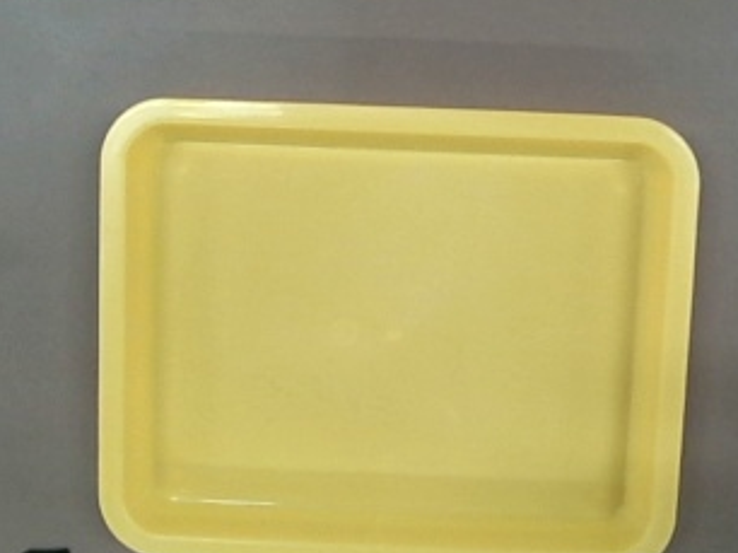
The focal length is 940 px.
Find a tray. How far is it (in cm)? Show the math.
Position in the image: (396, 329)
Endpoints: (103, 326), (686, 349)
Apparent size = sqrt((686 - 103)**2 + (349 - 326)**2) = 583 px
Actual size ~ 33.0 cm
Distance from the camera = focal length * actual size / apparent size = 940 * 33.0 / 583 = 53.2 cm
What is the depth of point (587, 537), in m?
0.554
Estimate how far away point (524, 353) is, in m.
0.555
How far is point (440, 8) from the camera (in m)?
0.537
